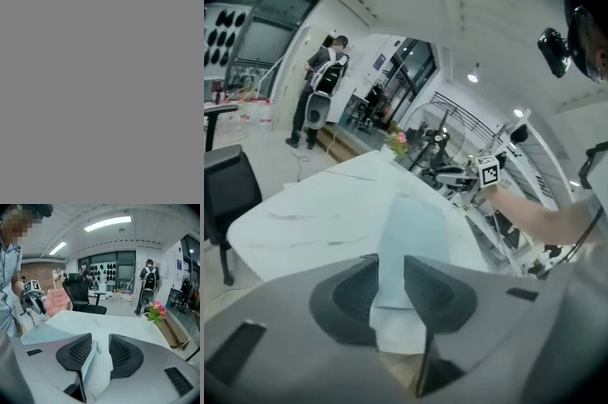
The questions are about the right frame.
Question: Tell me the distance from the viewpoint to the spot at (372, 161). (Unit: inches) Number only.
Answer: 19.0

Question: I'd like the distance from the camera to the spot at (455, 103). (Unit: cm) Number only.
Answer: 509.1

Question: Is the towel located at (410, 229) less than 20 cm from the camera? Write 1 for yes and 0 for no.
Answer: 0

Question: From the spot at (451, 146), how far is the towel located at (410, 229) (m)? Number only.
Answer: 1.414

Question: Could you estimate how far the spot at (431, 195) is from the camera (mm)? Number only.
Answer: 635

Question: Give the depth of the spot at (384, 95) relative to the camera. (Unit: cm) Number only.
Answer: 274.3

